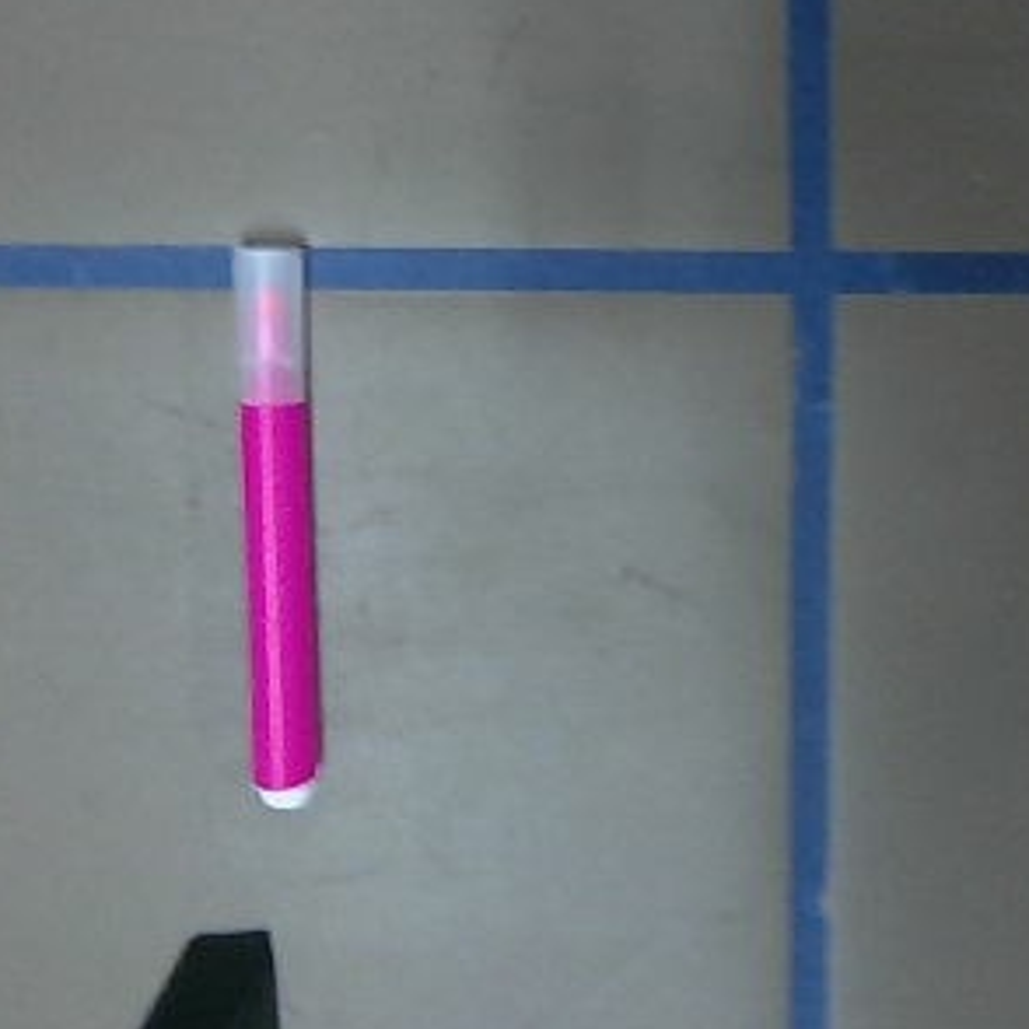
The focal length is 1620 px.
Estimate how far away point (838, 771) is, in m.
0.403
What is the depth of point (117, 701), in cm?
39.6
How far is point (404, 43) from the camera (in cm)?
37.4
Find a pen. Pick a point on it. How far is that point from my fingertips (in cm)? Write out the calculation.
Where the fingertips would meet: pixel (761, 959), depth ≈ 16.0 cm
Pen: pixel (264, 267), depth ≈ 37.3 cm
Forward = object depth - fingertip depth = 37.3 - 16.0 = 21.3 cm
Right of the fingertips ≈ -9.8 cm
Down from the fingertips ≈ -8.3 cm
Distance = sqrt(forward^2 + right^2 + down^2) = sqrt(21.3^2 + (-9.8)^2 + (-8.3)^2) = 24.9 cm
